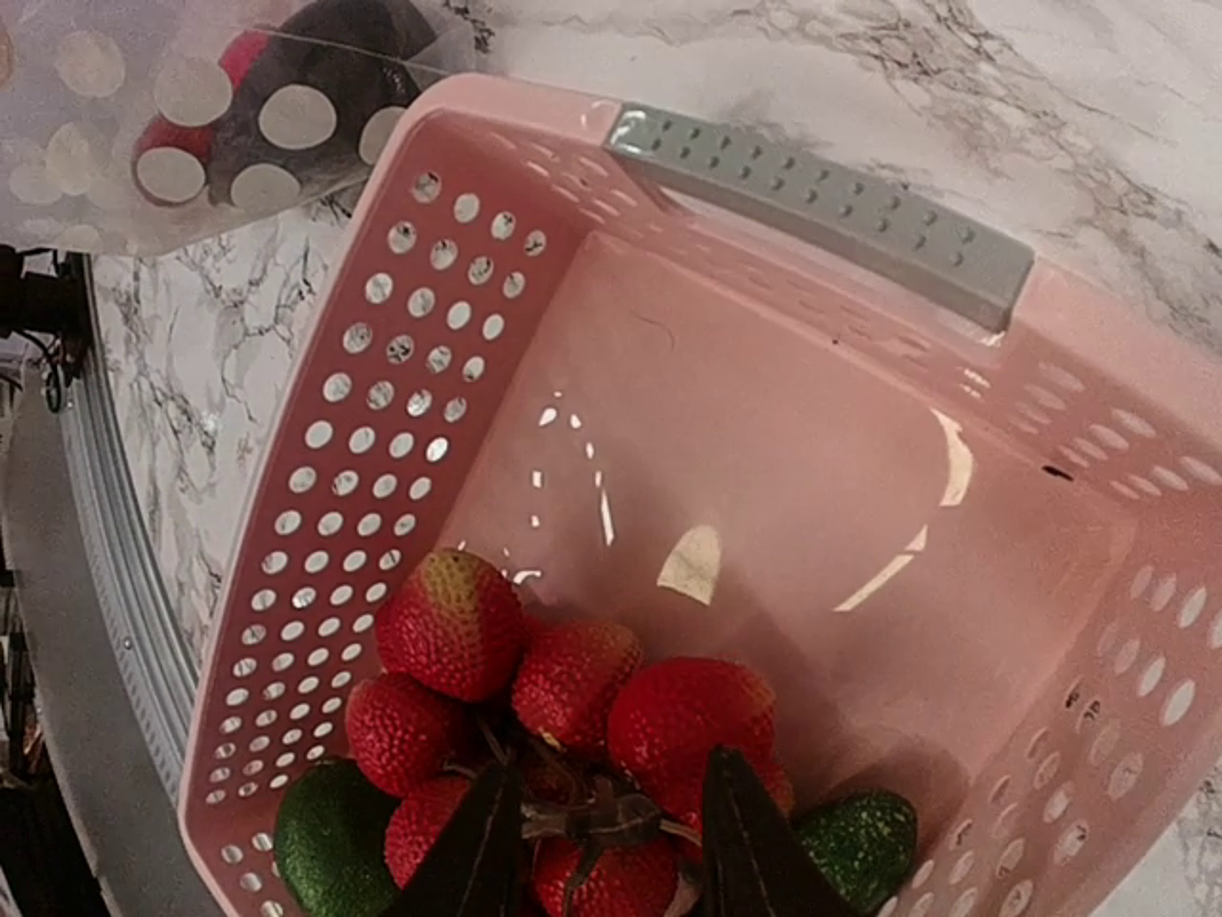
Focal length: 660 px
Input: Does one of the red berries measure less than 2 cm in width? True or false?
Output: false
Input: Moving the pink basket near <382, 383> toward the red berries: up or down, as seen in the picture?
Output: down
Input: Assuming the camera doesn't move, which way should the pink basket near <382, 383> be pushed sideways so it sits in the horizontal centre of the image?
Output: right
